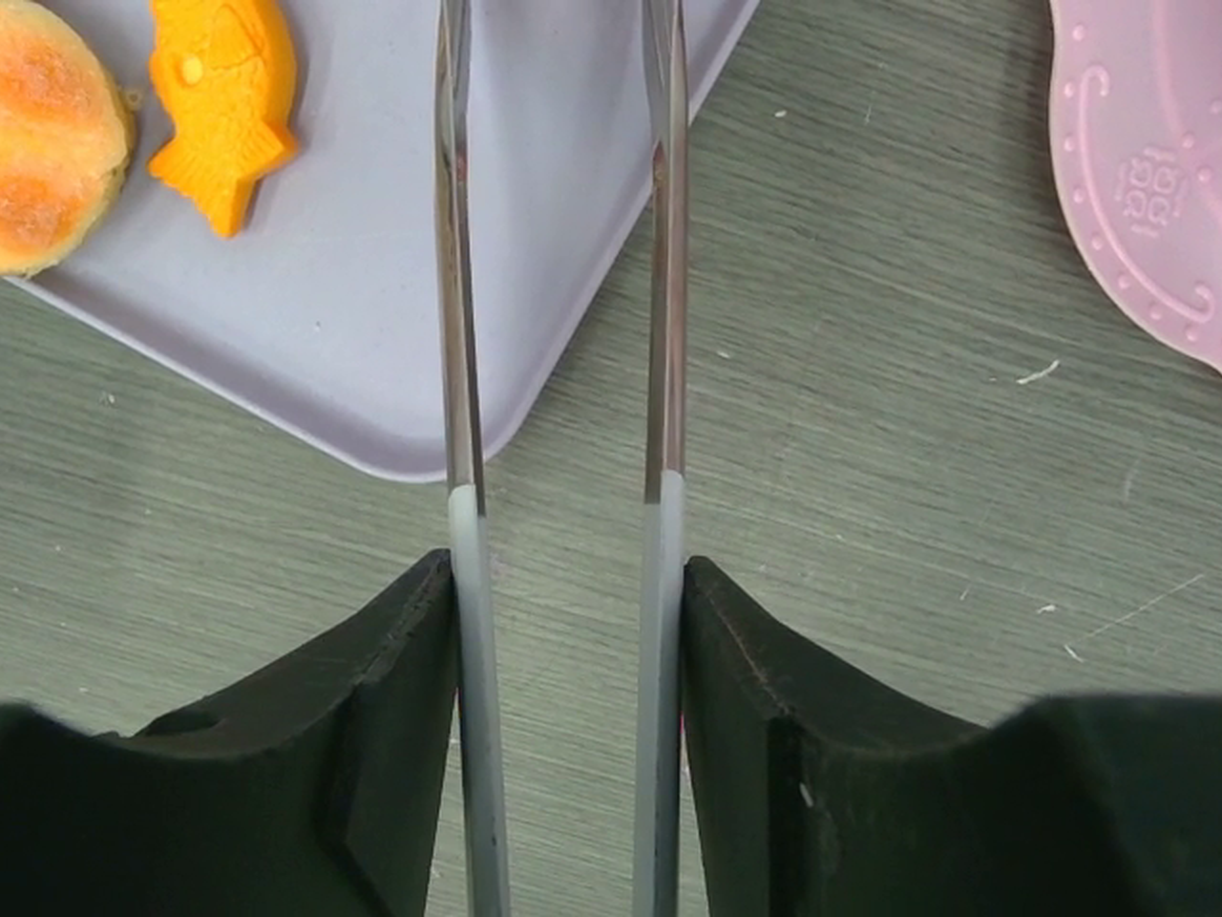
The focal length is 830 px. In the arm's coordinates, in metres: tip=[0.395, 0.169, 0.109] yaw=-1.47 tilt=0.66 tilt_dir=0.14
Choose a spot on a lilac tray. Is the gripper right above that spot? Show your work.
Lilac tray: pixel (285, 314)
Where the gripper would land: (580, 463)
Gap right in the image ≈ -0.082 m
Gap up in the image ≈ 0.043 m
Image right, in the arm's axes = (cos(yaw), sin(yaw)) = (cos(-1.47), sin(-1.47)) = (0.101, -0.995)
Image up, in the arm's axes = (-sin(yaw), cos(yaw)) = (0.995, 0.101)
Move = gap right × image right + gap up × image up = -0.082 × (0.101, -0.995) + 0.043 × (0.995, 0.101) = (0.035, 0.086) m
Goal = tip + move = (0.395, 0.169) + (0.035, 0.086) = (0.430, 0.255) m
Distance to move = √(0.035² + 0.086²) = 0.093 m
Lined up (within 0.02 m)? 0.093 ≥ 0.02, so no
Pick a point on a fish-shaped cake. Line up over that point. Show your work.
Fish-shaped cake: pixel (224, 67)
Where the gripper would land: (580, 463)
Gap right in the image ≈ -0.086 m
Gap up in the image ≈ 0.102 m
Image right, in the arm's axes = (cos(yaw), sin(yaw)) = (cos(-1.47), sin(-1.47)) = (0.101, -0.995)
Image up, in the arm's axes = (-sin(yaw), cos(yaw)) = (0.995, 0.101)
Move = gap right × image right + gap up × image up = -0.086 × (0.101, -0.995) + 0.102 × (0.995, 0.101) = (0.093, 0.096) m
Goal = tip + move = (0.395, 0.169) + (0.093, 0.096) = (0.488, 0.265) m
Distance to move = √(0.093² + 0.096²) = 0.134 m
Lined up to begin with (within 0.02 m)? 0.134 ≥ 0.02, so no
